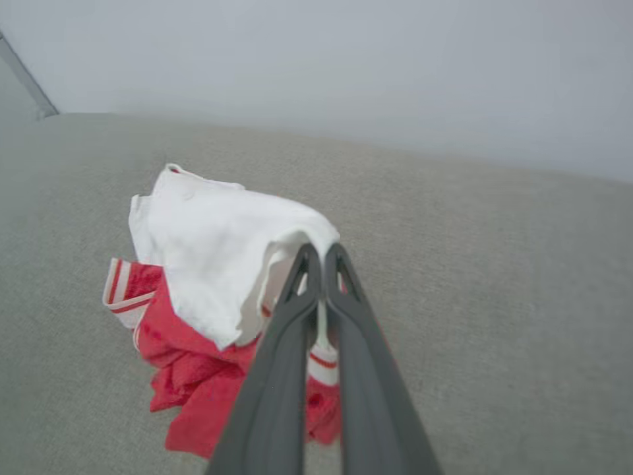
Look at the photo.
Query: What's the depth to the point at 485,18 (mm)? Use a full sentence.
Result: The distance between the lens and the point at 485,18 is 418 mm.
Query: depth of the point at 611,247
Use mm. Use a full sentence.
Result: Relative to the camera, the point at 611,247 sits at a depth of 292 mm.
Query: the point at 342,41 or the point at 37,238 nearer to camera
Use a full sentence.
Result: Depth-wise, of the point at 342,41 and the point at 37,238, the nearer is the point at 37,238.
Query: Can you measure the point at 434,248 to the point at 393,269 (mm)? Use a full sentence.
Result: distance from the point at 434,248 to the point at 393,269 is roughly 46 mm
Query: please estimate depth for the point at 498,252
Use mm. Use a full sentence.
Result: In this image, the depth of the point at 498,252 is roughly 292 mm.
Query: How far away does the point at 434,248 sit from the point where this was shot (mm)? Use a full sentence.
Result: The point at 434,248 lies at roughly 299 mm from the camera.
Query: I'd like to know the distance between the point at 37,238 and the point at 485,18. Use mm. Use a full sentence.
Result: The point at 485,18 lies at a distance from the point at 37,238 of about 620 mm.
